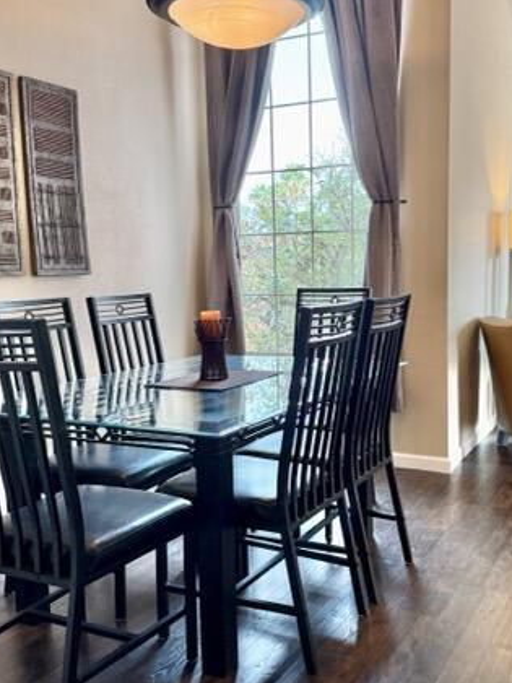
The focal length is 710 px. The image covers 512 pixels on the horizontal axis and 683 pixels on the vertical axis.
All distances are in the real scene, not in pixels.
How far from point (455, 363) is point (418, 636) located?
2089 mm

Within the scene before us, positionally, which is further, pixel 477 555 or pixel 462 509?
pixel 462 509

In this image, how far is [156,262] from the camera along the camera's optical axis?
433cm

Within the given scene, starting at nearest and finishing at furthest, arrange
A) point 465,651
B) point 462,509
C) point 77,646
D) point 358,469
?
1. point 77,646
2. point 465,651
3. point 358,469
4. point 462,509

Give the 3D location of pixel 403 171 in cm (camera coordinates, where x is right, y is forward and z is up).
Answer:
(83, 395, 95)

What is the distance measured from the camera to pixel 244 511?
2.14 metres

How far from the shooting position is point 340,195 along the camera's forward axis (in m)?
4.30

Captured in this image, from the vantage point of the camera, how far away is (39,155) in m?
3.49

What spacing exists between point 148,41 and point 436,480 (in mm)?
3002

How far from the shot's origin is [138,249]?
13.7 ft

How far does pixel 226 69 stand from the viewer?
14.8 ft

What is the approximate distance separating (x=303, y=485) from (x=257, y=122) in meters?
2.87

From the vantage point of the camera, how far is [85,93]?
378 cm

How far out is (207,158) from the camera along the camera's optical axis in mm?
4705

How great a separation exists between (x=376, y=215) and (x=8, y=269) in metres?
1.95

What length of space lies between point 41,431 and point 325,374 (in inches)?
32.5

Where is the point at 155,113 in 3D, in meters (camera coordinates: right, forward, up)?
(-0.59, 4.28, 1.36)

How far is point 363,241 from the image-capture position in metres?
4.25

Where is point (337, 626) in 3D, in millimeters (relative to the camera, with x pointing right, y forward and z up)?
(269, 2329, -943)

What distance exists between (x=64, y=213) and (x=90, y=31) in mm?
996

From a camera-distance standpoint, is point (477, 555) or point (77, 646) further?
point (477, 555)

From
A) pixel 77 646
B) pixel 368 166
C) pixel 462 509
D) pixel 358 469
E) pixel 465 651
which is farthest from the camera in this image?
pixel 368 166

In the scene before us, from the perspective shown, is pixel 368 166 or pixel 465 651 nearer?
pixel 465 651
